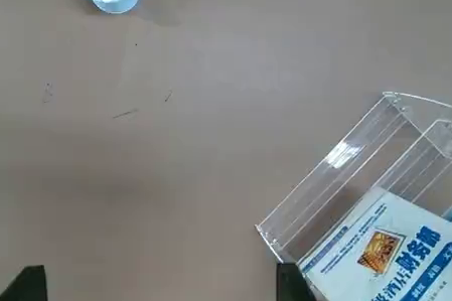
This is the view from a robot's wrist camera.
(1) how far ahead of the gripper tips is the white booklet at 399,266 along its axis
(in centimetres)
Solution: Roughly 30.0 cm
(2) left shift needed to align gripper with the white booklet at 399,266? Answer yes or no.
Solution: No
